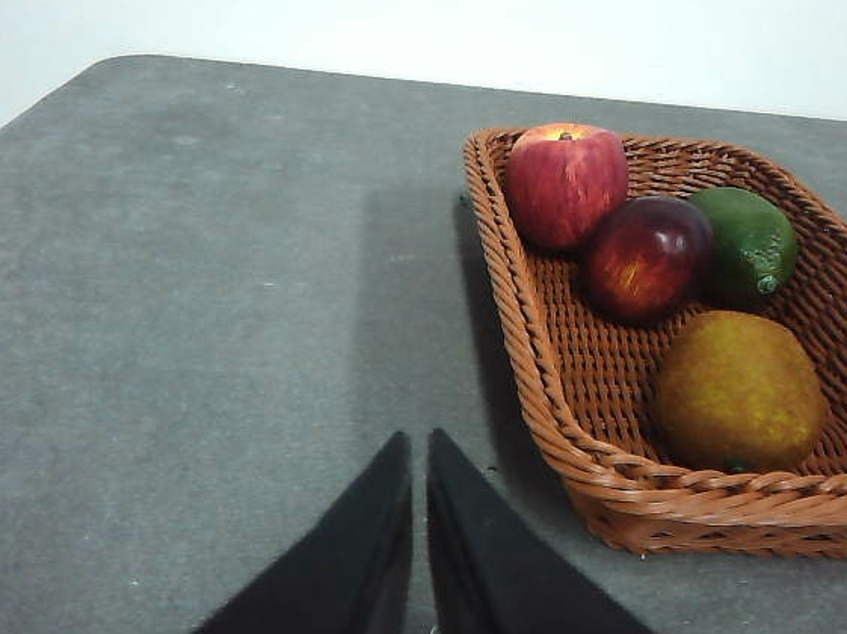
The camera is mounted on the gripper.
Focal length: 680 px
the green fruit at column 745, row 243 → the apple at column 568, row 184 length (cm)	9
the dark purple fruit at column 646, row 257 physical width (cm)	7
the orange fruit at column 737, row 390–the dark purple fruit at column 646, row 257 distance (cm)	9
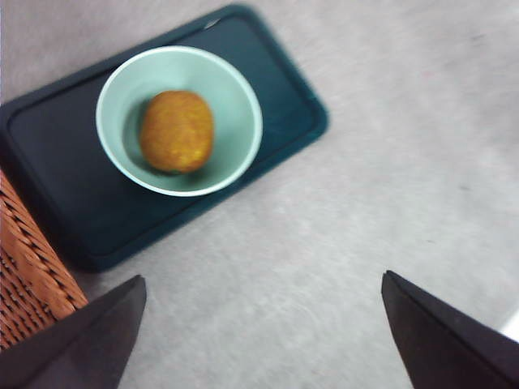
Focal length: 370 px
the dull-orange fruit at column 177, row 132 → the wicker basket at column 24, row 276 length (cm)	15
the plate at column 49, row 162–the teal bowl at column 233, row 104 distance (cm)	16
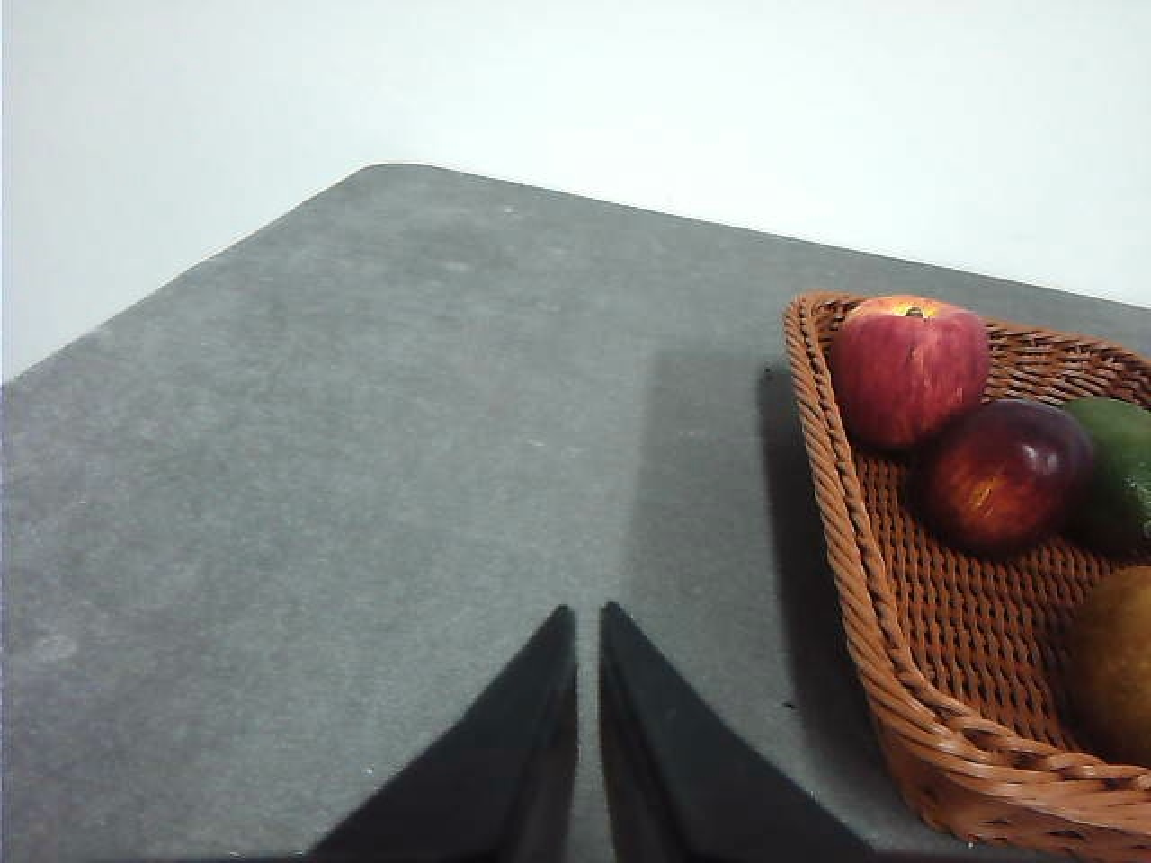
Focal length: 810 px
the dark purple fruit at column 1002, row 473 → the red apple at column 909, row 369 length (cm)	7
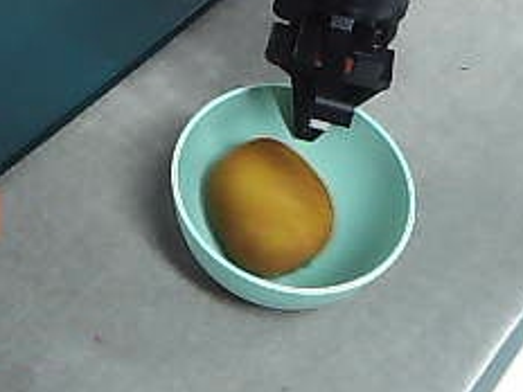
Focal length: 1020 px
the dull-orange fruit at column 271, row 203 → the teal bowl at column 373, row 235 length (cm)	5
